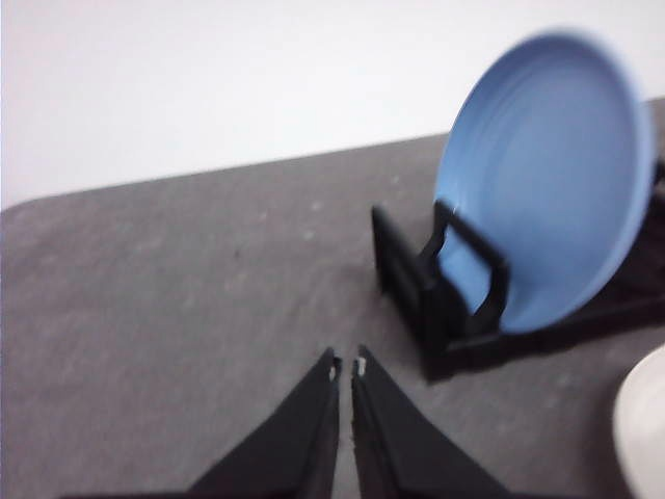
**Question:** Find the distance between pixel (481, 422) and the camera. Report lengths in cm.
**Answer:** 27.7 cm, roughly.

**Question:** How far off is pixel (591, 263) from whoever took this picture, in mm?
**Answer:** It's about 259 mm away.

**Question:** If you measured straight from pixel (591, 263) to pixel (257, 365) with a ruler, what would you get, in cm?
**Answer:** It comes to 22.6 cm.

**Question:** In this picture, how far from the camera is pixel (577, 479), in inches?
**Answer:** 9.4 in or so.

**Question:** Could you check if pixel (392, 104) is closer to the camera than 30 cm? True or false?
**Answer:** False.

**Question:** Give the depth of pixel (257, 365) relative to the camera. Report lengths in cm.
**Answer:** About 33.9 cm from the camera.

